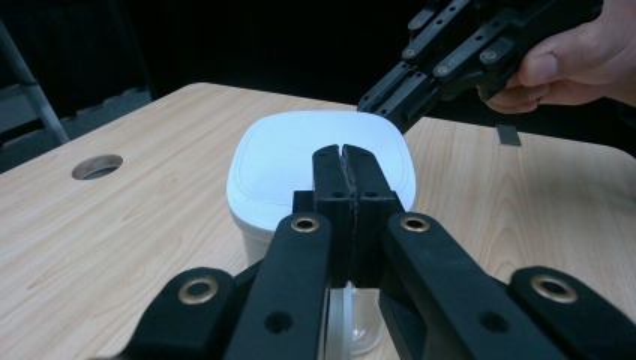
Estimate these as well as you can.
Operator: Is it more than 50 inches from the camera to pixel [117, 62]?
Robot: yes
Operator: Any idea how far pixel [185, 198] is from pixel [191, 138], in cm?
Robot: 11.8
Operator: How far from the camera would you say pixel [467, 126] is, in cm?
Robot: 39.9
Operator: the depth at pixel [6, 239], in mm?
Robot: 264
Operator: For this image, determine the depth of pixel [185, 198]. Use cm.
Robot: 30.0
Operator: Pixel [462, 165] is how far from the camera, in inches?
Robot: 13.1
